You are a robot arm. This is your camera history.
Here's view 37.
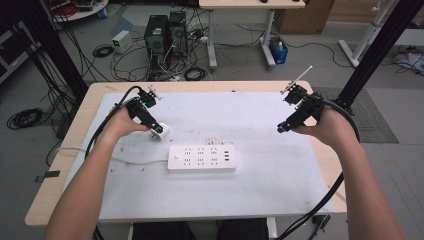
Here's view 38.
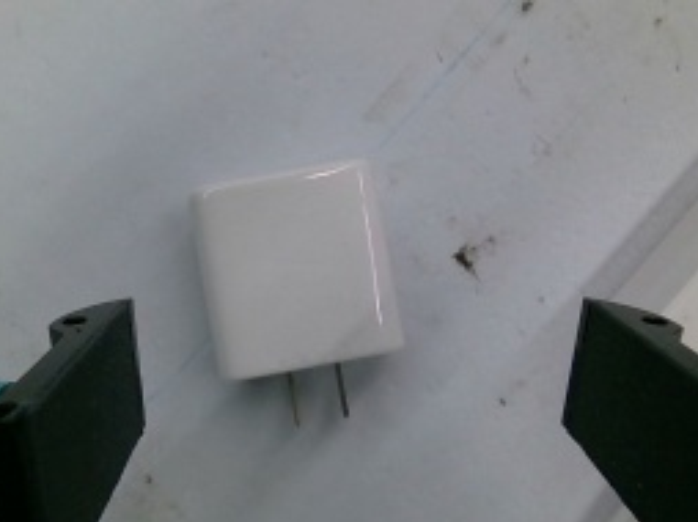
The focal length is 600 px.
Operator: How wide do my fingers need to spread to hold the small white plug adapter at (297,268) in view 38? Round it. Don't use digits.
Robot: four centimetres
